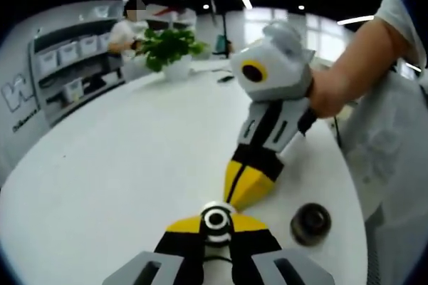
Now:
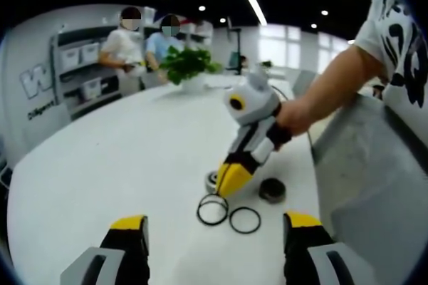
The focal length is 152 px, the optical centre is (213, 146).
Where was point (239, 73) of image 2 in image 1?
[227, 57]
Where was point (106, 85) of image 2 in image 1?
[88, 84]
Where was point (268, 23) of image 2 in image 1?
[253, 6]
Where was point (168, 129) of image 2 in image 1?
[144, 127]
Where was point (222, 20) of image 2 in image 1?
[205, 6]
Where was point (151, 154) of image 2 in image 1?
[119, 168]
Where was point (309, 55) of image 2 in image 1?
hidden
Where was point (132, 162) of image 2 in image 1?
[96, 184]
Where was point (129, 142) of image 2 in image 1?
[97, 151]
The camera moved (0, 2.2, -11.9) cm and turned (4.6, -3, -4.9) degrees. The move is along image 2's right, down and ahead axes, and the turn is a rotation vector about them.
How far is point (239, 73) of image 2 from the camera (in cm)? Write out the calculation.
Match in image 1: (227, 57)
Lens distortion: too large to triangulate
Estimated depth ≈ 201.5 cm
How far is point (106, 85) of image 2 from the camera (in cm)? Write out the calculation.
Match in image 1: (88, 84)
Lens distortion: too large to triangulate
Estimated depth ≈ 175.9 cm
